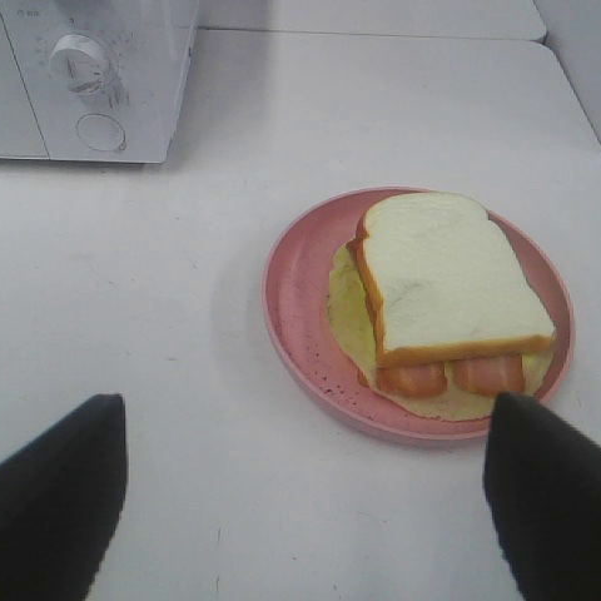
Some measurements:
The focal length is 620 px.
> How far does the knob at (x=79, y=61) lie from the point of view of this shot, in cm? Just the number.
42.5
> More than 8.6 centimetres wide: is that true of the small round button at (x=102, y=132)? Answer yes or no.
No
> Please tell me whether the sandwich at (x=443, y=328) or the pink plate at (x=299, y=263) is farther from the camera.
pink plate
